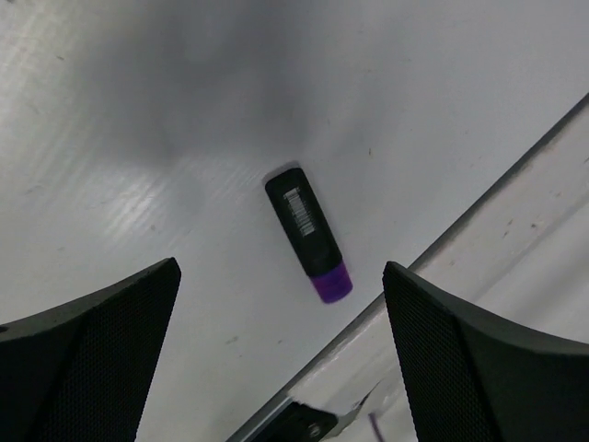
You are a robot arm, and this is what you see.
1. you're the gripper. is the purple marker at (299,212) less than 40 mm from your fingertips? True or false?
false
